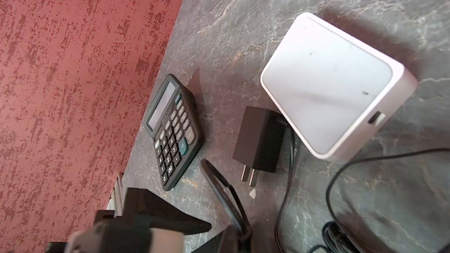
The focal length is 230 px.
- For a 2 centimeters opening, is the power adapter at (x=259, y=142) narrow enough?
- no
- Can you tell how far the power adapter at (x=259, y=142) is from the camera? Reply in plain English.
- Roughly 19.2 centimeters from the viewpoint.
